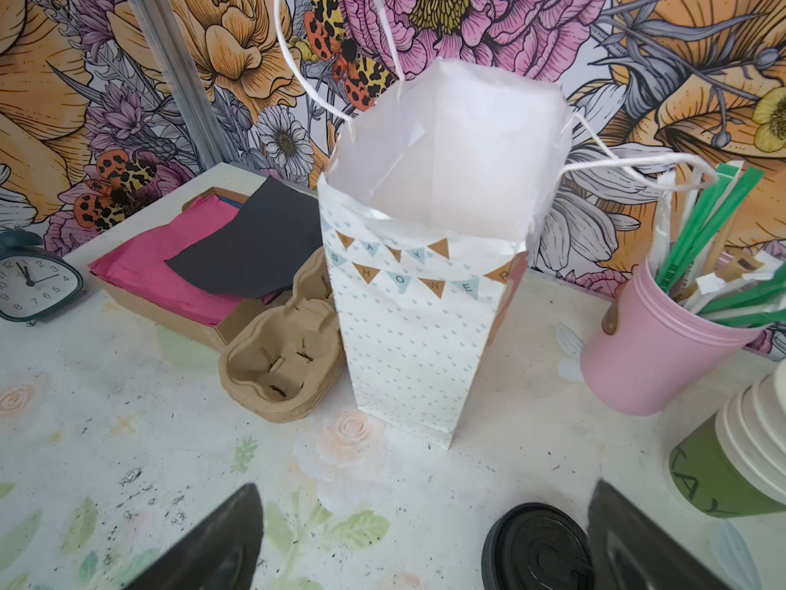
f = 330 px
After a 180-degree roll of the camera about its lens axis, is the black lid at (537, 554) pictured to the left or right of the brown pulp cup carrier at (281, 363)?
Left
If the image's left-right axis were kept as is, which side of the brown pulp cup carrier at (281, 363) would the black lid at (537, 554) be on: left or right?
Right
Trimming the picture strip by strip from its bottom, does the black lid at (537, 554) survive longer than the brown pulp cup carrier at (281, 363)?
No
